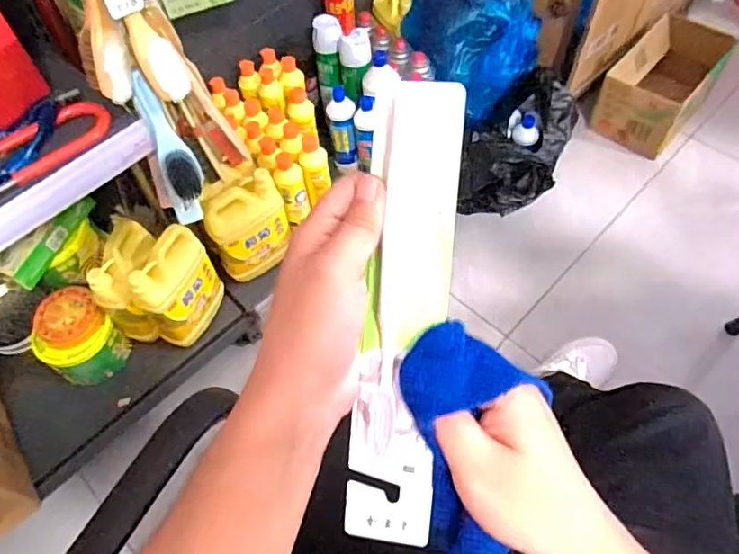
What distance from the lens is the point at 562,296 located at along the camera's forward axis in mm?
1218

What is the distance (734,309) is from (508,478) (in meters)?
1.176

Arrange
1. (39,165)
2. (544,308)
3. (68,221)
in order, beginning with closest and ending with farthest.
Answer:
(39,165) < (68,221) < (544,308)

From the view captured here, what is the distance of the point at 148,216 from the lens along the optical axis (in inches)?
43.01

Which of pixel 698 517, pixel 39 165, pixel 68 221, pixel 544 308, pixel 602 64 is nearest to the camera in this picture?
pixel 698 517

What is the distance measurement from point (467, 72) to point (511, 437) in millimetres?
1006

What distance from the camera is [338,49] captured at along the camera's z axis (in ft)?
3.597

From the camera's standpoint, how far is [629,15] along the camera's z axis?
1314 millimetres

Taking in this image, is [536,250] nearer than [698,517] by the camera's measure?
No

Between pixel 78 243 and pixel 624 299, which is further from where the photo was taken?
pixel 624 299

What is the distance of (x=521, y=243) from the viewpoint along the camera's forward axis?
4.101ft

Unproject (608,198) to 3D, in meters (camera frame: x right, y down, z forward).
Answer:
(0.566, -0.187, 1.322)

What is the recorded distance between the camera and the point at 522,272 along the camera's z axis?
1.229m

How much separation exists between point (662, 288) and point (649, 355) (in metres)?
0.172

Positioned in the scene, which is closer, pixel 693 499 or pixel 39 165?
pixel 693 499

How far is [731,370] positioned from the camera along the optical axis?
1109 mm

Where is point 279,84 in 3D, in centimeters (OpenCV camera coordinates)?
(-18.7, -40.2, 113.0)

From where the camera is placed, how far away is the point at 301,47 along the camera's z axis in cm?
115.9

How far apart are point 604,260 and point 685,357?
0.255 metres

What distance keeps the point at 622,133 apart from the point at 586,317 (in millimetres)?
513

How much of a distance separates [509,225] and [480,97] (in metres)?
0.289

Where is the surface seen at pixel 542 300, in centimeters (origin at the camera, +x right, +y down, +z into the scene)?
(37.2, 5.0, 120.9)

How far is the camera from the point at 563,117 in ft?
4.045
